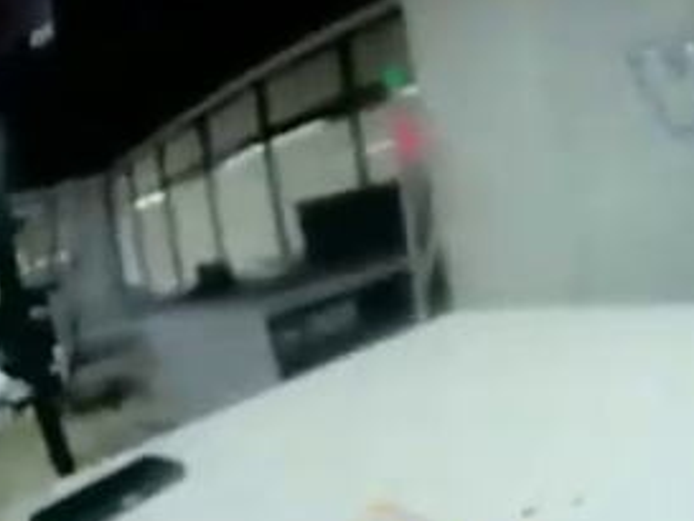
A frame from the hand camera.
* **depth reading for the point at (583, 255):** 2.46 m
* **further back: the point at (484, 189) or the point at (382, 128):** the point at (382, 128)
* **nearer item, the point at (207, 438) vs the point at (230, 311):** the point at (207, 438)
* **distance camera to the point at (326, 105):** 3.77 m
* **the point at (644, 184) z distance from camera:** 2.23 m
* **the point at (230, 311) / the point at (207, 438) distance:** 1.61 m
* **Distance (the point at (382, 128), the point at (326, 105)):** 0.53 m
